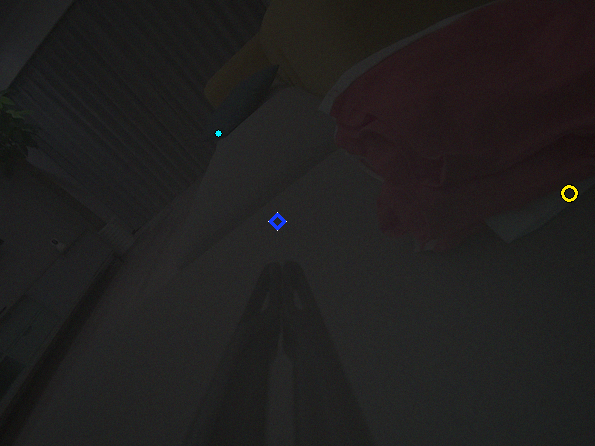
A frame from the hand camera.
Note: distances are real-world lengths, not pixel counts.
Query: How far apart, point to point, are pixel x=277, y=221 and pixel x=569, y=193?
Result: 26.6cm
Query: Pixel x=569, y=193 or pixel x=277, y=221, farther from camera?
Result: pixel x=277, y=221
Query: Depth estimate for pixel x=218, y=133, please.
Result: 176.0cm
